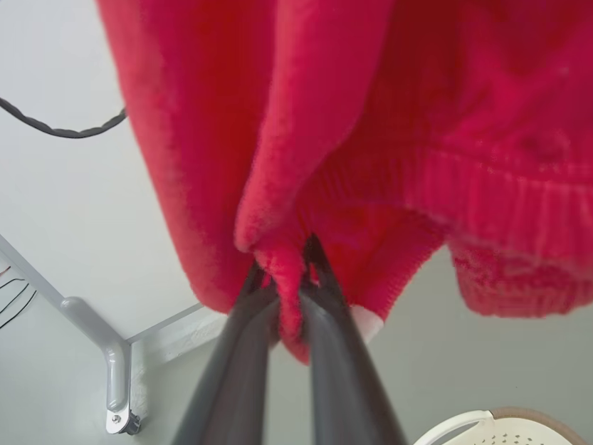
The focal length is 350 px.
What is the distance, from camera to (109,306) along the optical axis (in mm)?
730

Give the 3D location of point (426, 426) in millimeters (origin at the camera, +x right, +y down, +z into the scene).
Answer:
(208, 328, 564)

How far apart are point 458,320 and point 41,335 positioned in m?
1.102

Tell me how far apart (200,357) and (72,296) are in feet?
1.026

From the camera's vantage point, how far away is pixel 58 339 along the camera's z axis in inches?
36.30

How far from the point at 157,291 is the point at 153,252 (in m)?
0.113

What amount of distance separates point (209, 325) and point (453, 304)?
1.828ft

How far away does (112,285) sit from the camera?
709 millimetres

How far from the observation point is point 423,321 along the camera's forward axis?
718 millimetres

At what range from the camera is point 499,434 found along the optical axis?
418 millimetres

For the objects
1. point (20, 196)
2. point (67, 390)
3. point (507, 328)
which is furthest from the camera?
point (67, 390)

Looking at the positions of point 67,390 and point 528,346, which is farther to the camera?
point 67,390

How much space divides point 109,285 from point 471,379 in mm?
709

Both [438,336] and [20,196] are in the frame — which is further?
[438,336]

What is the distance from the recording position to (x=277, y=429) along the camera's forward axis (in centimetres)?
62.7

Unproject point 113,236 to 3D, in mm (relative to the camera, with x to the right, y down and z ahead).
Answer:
(-354, 27, 655)

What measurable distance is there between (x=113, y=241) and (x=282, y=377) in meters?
0.428

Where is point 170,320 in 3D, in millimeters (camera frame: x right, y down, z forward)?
(-307, 240, 830)

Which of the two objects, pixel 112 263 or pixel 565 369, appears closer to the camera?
pixel 565 369

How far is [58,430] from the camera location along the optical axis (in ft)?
2.328

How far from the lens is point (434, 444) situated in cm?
42.1

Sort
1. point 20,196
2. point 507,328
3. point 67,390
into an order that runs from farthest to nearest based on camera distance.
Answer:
point 67,390 > point 507,328 > point 20,196

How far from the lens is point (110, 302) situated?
726 mm
